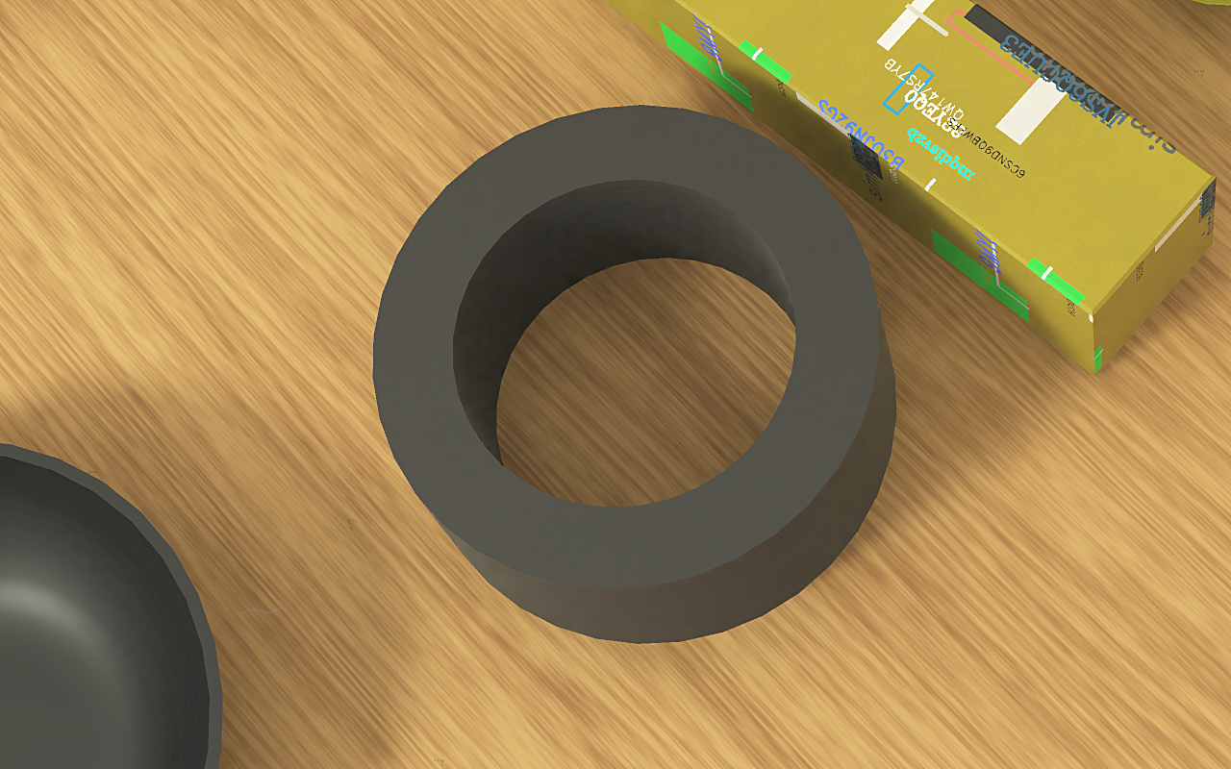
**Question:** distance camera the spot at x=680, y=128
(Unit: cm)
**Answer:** The spot at x=680, y=128 sits about 67.0 centimetres away.

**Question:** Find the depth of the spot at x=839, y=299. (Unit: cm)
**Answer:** That's 65.0 centimetres.

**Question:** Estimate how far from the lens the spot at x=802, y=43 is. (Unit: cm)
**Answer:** About 67.9 centimetres from the camera.

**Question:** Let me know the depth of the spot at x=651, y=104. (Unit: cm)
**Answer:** Roughly 72.6 centimetres.

